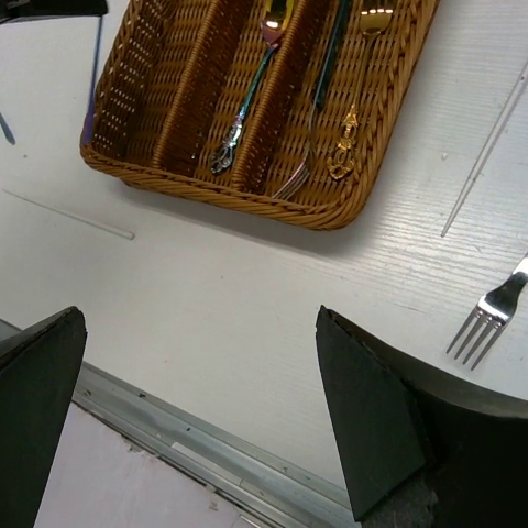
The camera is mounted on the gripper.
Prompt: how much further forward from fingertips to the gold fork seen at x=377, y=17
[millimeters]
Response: about 338 mm

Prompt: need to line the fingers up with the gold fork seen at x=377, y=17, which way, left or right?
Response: right

